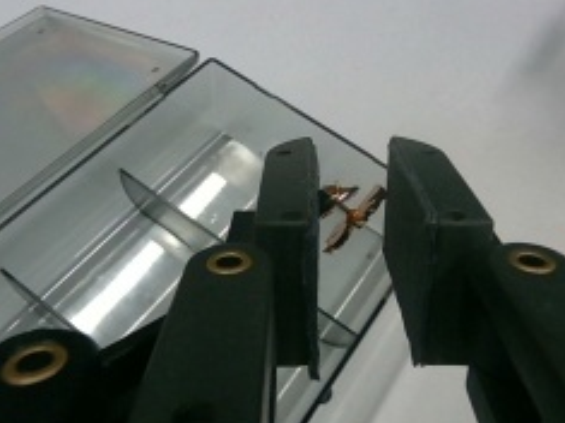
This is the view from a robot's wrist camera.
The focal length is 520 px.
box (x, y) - <106, 267>
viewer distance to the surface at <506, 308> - 6.8 cm.
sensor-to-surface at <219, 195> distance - 25.1 cm.
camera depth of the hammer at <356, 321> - Not in this picture.
